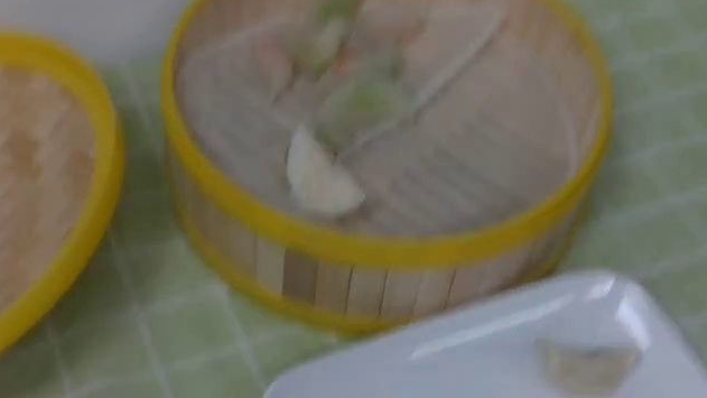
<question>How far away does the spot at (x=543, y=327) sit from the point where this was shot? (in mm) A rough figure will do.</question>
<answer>552</answer>
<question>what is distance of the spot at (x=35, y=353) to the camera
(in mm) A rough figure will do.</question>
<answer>524</answer>
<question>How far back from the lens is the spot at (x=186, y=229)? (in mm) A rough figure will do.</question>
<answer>579</answer>
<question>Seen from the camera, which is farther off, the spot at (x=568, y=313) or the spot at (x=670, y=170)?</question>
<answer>spot at (x=670, y=170)</answer>
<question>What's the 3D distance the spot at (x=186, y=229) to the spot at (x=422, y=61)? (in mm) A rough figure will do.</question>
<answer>193</answer>
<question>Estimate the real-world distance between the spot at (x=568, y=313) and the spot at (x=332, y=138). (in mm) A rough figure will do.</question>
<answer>168</answer>
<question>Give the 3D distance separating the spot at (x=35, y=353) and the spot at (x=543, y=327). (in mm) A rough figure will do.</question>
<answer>273</answer>
